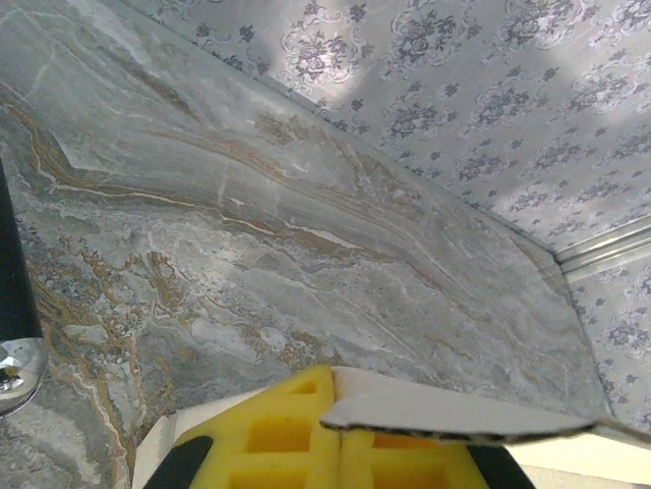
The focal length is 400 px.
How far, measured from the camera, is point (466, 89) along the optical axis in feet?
1.192

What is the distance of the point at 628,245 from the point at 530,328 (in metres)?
0.282

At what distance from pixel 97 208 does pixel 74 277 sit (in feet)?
0.123

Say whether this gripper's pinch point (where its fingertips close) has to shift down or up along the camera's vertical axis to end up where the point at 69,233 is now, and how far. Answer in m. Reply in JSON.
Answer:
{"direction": "up", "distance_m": 0.040}

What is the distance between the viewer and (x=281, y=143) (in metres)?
0.304

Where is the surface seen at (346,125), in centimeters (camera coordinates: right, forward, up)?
(1.6, 39.2, 11.7)

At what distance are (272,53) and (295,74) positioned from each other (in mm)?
28

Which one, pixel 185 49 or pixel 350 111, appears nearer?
pixel 185 49

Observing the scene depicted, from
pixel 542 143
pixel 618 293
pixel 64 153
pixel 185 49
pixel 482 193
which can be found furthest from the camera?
pixel 618 293

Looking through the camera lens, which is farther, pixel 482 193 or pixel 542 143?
pixel 482 193

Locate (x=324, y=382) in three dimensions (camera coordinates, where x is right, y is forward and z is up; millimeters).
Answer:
(-1, 83, -28)

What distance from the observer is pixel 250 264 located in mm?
240

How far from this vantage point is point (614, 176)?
0.488 metres

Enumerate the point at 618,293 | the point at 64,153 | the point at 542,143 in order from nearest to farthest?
the point at 64,153 → the point at 542,143 → the point at 618,293

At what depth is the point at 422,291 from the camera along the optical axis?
342 mm

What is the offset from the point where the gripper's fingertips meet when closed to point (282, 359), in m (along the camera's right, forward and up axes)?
(-0.029, 0.134, -0.030)

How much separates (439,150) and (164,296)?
334 mm

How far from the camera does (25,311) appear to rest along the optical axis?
0.353 feet

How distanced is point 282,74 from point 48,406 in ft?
0.945

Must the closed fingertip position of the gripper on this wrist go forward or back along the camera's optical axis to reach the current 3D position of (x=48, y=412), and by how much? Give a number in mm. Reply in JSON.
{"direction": "forward", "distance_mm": 58}

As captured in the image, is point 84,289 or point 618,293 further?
point 618,293

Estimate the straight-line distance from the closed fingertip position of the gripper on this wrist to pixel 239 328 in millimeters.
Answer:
135

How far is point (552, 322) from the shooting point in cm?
49.2

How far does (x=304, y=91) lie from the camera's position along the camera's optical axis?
1.169 feet

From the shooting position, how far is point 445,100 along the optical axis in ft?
1.226

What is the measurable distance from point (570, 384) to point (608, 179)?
0.834ft

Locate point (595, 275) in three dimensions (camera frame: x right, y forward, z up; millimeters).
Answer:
(427, 637, -49)
